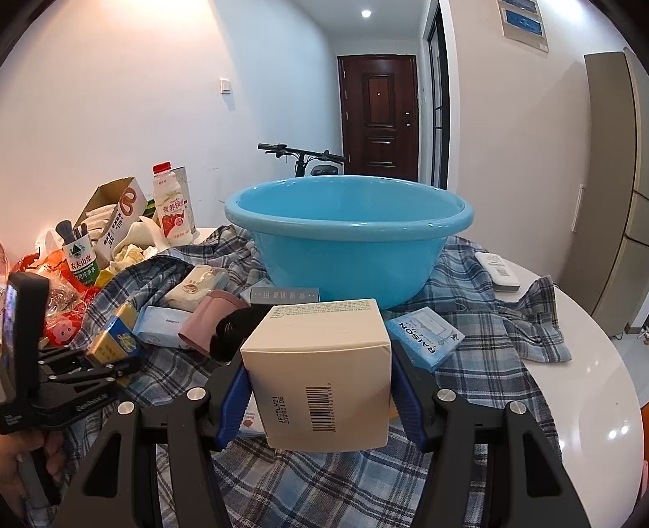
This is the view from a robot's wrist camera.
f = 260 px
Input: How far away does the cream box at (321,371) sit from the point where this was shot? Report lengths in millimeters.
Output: 90 millimeters
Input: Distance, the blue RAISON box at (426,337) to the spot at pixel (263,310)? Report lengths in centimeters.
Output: 13.9 centimeters
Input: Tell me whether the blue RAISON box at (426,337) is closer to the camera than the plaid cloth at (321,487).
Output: no
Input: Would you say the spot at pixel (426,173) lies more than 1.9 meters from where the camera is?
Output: yes
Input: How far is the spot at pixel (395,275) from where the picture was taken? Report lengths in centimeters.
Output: 23.5 centimeters
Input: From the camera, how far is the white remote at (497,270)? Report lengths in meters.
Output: 0.326 meters
